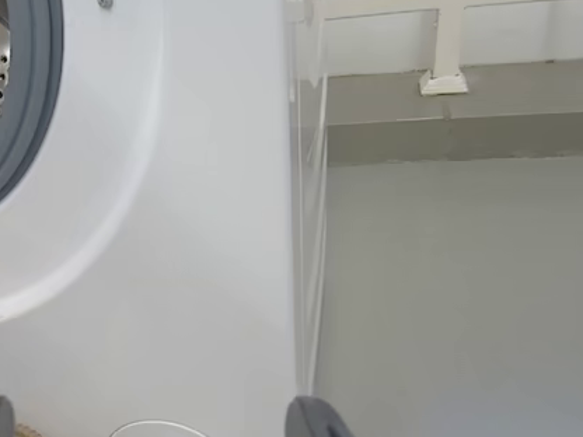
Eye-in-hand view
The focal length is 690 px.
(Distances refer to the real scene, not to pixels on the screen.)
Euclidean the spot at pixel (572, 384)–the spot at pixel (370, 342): 7.6 inches.
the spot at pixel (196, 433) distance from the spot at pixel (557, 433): 13.6 inches.
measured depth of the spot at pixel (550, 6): 48.9 inches.
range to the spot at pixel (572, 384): 28.6 inches.
